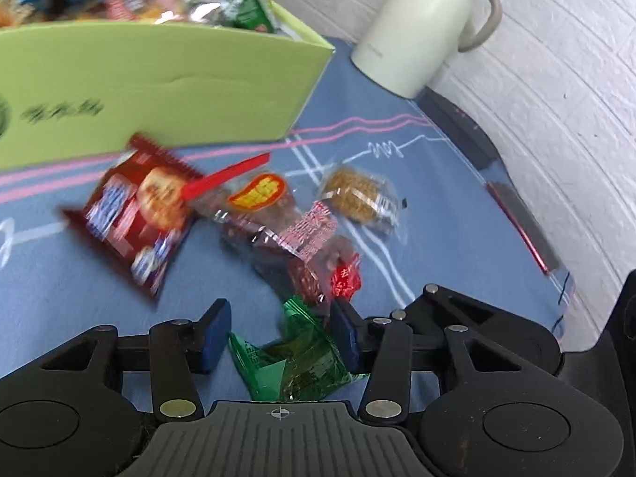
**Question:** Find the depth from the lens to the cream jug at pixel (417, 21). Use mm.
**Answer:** Maybe 413 mm.

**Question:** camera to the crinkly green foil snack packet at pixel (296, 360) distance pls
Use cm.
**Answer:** Its depth is about 13.9 cm.

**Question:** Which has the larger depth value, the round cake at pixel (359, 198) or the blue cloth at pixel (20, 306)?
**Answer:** The round cake is the farther one.

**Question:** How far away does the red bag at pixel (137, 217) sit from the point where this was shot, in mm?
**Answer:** Its depth is about 154 mm.

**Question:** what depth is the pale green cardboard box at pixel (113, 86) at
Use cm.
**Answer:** I'd say 16.3 cm.

